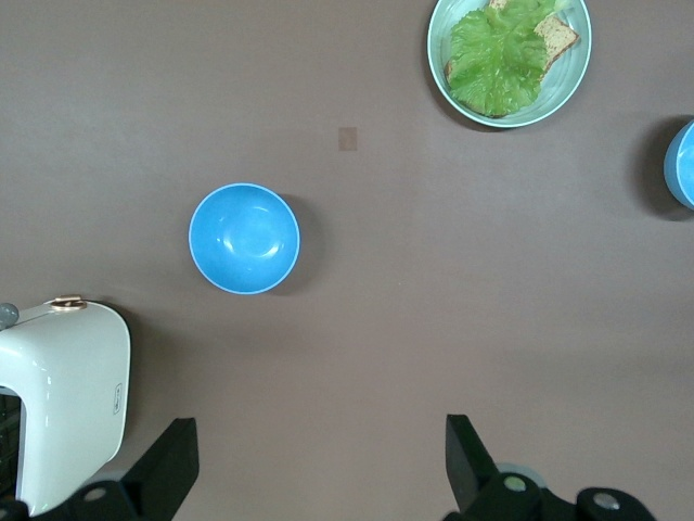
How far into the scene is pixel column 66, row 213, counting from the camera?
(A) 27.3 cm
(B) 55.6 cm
B
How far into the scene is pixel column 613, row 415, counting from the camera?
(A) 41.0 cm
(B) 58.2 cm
B
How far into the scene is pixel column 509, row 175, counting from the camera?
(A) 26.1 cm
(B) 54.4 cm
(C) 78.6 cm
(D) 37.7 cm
B
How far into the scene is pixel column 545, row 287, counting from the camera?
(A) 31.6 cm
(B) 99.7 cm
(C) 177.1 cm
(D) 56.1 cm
D
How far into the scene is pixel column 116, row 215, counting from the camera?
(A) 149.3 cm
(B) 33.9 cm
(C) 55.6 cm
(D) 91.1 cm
C
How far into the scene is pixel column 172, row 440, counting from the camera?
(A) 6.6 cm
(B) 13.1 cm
B
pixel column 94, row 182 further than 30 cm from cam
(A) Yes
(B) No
A
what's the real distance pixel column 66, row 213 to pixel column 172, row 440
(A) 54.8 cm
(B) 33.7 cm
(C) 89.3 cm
A
